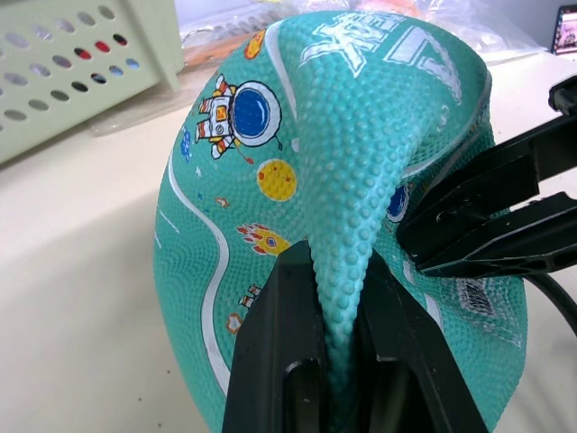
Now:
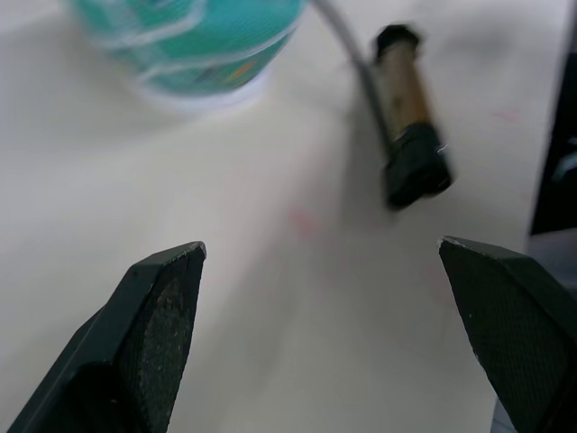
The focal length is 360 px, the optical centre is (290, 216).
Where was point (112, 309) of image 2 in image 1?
on the gripper
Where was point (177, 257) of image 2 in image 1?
on the gripper
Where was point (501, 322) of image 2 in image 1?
on the gripper
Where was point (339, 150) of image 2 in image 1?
out of view
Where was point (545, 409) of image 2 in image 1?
on the gripper
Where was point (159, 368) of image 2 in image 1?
on the gripper
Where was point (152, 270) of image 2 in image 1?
on the gripper
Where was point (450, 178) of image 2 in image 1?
out of view
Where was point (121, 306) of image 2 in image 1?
on the gripper
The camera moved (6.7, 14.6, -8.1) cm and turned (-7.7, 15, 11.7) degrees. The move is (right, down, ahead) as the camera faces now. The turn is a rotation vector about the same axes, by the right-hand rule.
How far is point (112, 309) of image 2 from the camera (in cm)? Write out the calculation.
Same point in image 1: it moves with the camera, so can't triangulate
Depth ~ 6.3 cm
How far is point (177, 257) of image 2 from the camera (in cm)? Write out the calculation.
Same point in image 1: it moves with the camera, so can't triangulate
Depth ~ 8.2 cm
